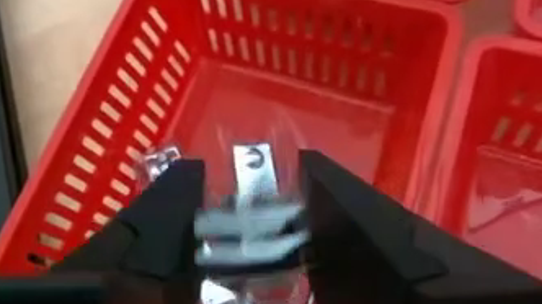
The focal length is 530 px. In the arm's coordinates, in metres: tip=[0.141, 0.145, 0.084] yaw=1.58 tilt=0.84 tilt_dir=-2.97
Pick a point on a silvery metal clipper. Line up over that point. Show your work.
Silvery metal clipper: at (244, 226)
Going straight down, the gripper lands at: (276, 248)
Gap right in the picture ≈ 0.000 m
Gap up in the picture ≈ -0.014 m, after correcting for the viewing angle (in raw pixels, the point is above the landing spot)
Picture right, in the arm's axes = (cos(yaw), sin(yaw)) = (cos(1.58), sin(1.58)) = (-0.009, 1.000)
Picture up, in the arm's axes = (-sin(yaw), cos(yaw)) = (-1.000, -0.009)
Move = gap right × picture right + gap up × picture up = 0.000 × (-0.009, 1.000) + (-0.014) × (-1.000, -0.009) = (0.014, 0.000) m
New position = tip + move = (0.141, 0.145) + (0.014, 0.000) = (0.155, 0.145) m
Distance to move = √(0.014² + 0.000²) = 0.014 m
Lined up before moving (within 0.02 m)? 0.014 < 0.02, so yes
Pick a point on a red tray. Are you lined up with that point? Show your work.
Red tray: at (325, 46)
Going straight down, the gripper lands at: (276, 248)
Gap right in the picture ≈ 0.025 m
Gap up in the picture ≈ 0.068 m
Picture right, in the arm's axes = (cos(yaw), sin(yaw)) = (cos(1.58), sin(1.58)) = (-0.009, 1.000)
Picture up, in the arm's axes = (-sin(yaw), cos(yaw)) = (-1.000, -0.009)
Move = gap right × picture right + gap up × picture up = 0.025 × (-0.009, 1.000) + 0.068 × (-1.000, -0.009) = (-0.068, 0.024) m
New position = tip + move = (0.141, 0.145) + (-0.068, 0.024) = (0.073, 0.169) m
Distance to move = √((-0.068)² + 0.024²) = 0.072 m
Lined up (within 0.02 m)? 0.072 ≥ 0.02, so no
